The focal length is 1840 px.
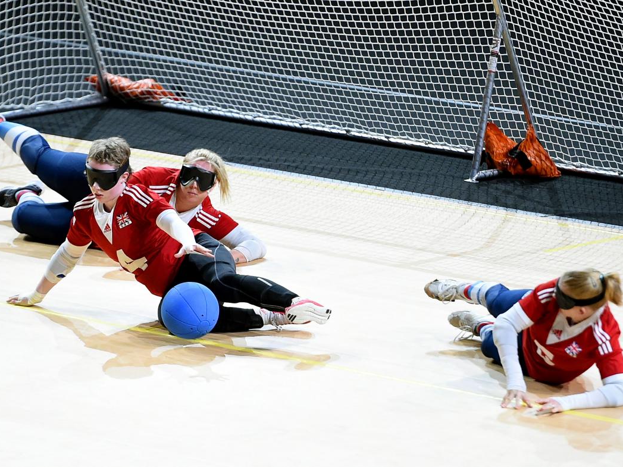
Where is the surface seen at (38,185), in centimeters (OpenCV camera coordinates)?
(-188, -33, 1264)

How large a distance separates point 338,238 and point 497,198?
2827 mm

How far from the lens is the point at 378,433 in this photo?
6838 mm

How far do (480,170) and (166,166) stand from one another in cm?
291

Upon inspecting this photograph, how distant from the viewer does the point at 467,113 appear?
20578mm

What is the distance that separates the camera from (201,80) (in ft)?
70.7

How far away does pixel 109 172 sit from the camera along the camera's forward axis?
8188mm

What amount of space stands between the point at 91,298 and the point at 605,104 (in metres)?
12.6

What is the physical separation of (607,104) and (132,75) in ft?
17.9

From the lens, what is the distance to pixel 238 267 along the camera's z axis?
10.9m

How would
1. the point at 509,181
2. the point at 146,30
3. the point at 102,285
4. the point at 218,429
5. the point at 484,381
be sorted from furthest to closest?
1. the point at 146,30
2. the point at 509,181
3. the point at 102,285
4. the point at 484,381
5. the point at 218,429

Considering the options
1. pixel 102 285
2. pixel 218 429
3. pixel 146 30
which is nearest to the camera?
pixel 218 429

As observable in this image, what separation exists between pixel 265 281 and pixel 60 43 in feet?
53.7

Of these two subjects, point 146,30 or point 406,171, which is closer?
point 406,171

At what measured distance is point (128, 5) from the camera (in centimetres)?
2664

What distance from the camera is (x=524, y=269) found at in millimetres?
11277

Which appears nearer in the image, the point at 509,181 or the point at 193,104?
the point at 509,181

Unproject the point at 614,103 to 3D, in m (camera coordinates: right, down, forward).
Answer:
(3.51, -1.50, 21.33)

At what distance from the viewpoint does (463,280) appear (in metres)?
10.6

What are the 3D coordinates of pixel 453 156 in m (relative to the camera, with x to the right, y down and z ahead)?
(1.33, -0.72, 17.23)

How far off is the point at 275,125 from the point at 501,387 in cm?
1090

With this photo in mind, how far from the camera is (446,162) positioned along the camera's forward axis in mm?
16808

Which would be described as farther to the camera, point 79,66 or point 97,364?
point 79,66
